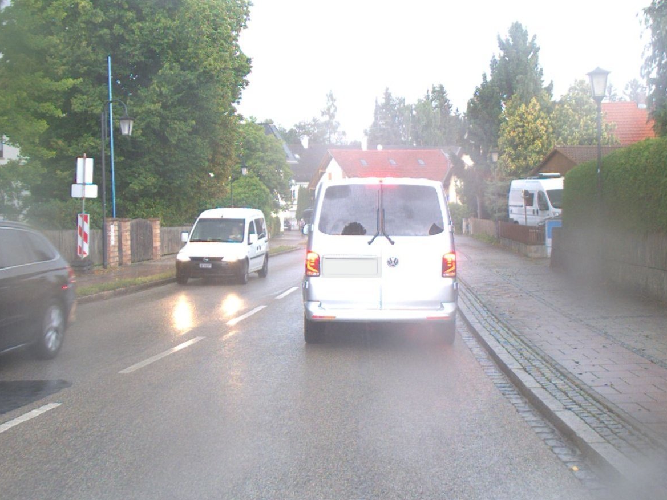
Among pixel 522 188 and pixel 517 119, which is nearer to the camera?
pixel 522 188

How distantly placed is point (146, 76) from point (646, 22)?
20.6 metres

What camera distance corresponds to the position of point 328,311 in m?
10.5

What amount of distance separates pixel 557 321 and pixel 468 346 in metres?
2.54

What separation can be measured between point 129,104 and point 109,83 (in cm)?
415

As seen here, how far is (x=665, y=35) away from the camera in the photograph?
739 inches

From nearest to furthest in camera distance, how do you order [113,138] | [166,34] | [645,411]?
[645,411], [113,138], [166,34]

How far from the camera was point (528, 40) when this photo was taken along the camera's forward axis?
50154 millimetres

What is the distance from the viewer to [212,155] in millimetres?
40110

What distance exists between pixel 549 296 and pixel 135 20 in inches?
821

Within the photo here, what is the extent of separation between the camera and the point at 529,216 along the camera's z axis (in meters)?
38.5

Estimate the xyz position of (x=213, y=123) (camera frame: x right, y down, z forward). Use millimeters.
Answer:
(-4736, -4738, 36020)

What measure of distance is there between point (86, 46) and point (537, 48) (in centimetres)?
2731

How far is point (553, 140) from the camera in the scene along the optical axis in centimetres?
4526

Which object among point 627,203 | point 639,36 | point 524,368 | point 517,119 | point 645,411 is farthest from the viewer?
point 517,119

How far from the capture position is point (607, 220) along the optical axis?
1865 cm

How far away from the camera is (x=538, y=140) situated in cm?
4510

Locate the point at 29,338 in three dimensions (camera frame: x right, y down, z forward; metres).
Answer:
(-3.04, 0.84, 9.24)

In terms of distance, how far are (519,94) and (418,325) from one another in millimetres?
38145

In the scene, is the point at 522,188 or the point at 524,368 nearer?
the point at 524,368

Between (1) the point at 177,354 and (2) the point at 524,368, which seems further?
(1) the point at 177,354

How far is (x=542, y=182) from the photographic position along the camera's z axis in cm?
3724

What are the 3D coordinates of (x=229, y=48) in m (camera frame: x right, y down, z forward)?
(-4.49, -8.31, 39.48)
